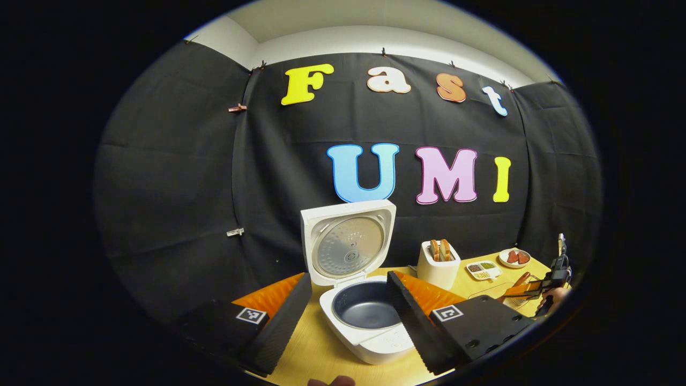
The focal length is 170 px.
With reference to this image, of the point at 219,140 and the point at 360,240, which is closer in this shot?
the point at 360,240

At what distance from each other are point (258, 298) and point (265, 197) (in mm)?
793

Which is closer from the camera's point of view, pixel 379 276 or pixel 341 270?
pixel 341 270

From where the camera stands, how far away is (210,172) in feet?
2.03

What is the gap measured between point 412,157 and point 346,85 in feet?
1.79

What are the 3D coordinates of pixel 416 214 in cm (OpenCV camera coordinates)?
(34.2, 10.5, 74.8)

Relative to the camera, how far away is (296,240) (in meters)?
0.82

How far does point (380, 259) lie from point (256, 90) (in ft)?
3.79

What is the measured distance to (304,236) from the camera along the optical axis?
0.33 m

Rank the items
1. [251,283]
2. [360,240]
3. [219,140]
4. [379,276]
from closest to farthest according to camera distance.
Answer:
[360,240], [379,276], [219,140], [251,283]

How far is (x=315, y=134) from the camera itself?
759 millimetres

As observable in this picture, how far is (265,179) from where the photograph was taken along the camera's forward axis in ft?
2.59

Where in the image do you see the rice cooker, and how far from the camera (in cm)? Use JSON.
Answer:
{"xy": [370, 316], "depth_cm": 37.1}

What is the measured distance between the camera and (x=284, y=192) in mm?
776

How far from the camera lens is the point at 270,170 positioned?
2.538 feet

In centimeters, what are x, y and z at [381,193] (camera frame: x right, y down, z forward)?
(17.2, -0.6, 75.8)

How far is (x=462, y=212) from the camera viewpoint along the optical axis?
0.72 m

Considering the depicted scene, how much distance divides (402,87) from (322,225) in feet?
2.88

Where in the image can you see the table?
[321,354]
